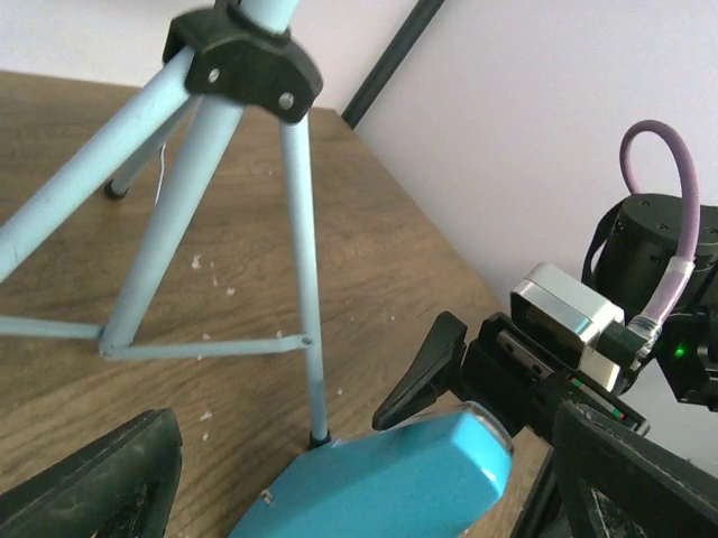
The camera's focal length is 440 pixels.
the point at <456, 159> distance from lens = 84 centimetres
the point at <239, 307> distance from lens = 45 centimetres
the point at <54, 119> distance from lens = 46 centimetres
